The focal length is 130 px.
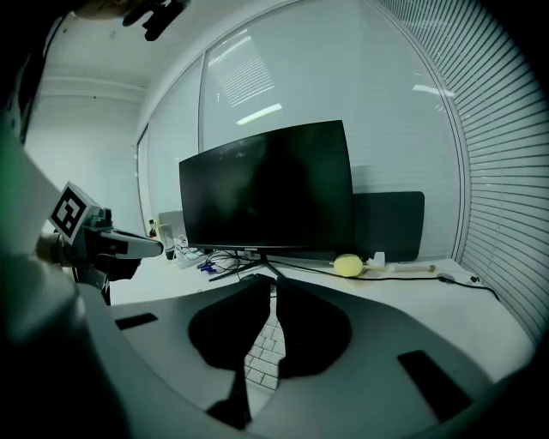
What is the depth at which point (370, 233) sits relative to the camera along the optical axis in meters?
0.379

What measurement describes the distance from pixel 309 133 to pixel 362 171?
0.772ft

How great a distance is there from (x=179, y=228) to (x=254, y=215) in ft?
2.921

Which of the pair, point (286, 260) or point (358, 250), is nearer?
point (358, 250)

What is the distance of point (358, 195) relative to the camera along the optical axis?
0.382 m

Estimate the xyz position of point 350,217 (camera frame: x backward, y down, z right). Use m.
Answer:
(-0.340, 0.006, 0.215)

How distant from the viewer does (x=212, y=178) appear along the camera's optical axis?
44.6cm

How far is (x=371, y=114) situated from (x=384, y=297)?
59.5 cm

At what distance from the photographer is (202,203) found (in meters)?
0.468

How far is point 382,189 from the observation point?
0.378 meters

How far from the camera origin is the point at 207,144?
718mm

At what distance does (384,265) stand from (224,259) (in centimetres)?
63.2

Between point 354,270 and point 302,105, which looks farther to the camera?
point 302,105

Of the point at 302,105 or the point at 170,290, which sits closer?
the point at 170,290

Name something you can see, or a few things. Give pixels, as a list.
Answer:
- keyboard [260, 355]

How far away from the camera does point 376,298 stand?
238mm

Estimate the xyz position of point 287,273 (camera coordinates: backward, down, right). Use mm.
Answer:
(-429, 202, 44)

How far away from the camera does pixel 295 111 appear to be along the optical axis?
0.462 metres
